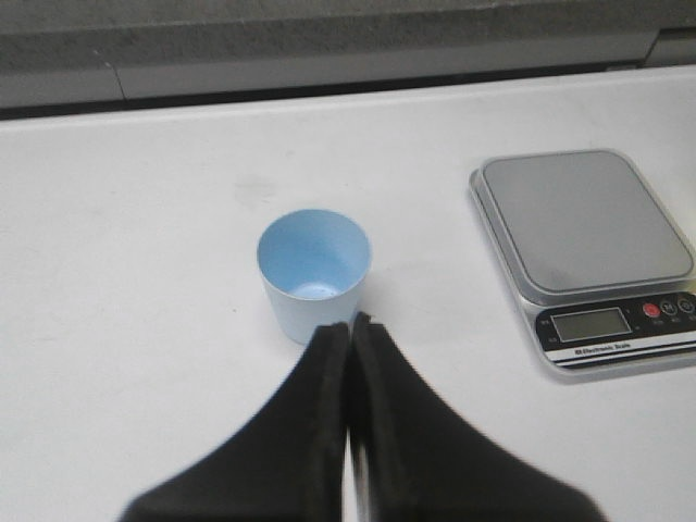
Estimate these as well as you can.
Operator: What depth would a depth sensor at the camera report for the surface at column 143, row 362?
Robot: 38.1 cm
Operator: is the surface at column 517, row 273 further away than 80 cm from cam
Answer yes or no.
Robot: No
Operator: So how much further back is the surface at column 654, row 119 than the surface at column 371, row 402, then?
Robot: 49.0 cm
